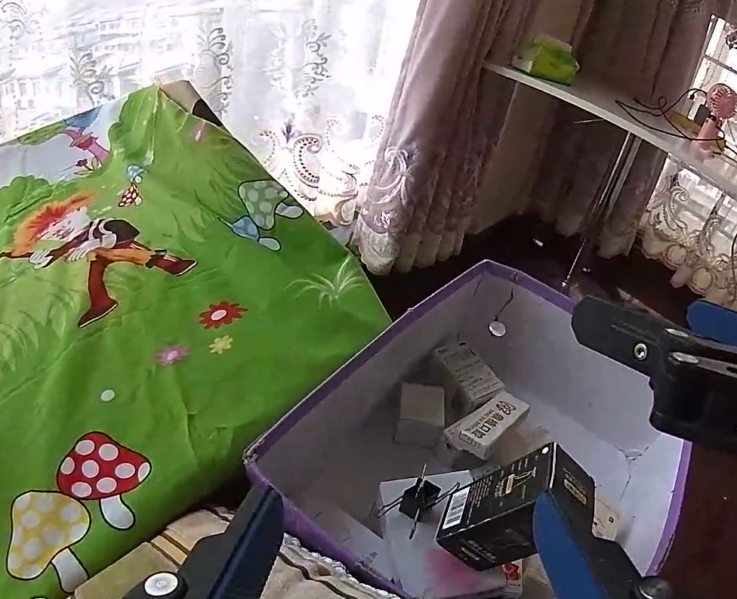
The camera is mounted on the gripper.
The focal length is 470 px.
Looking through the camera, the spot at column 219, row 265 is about 0.40 m away.
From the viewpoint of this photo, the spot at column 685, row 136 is 0.92 m away.
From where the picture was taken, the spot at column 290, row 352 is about 0.33 m away.
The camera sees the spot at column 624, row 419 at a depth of 0.40 m.
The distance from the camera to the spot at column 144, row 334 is 0.33 m.
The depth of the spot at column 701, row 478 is 0.96 m.
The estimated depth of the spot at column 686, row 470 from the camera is 0.28 m.
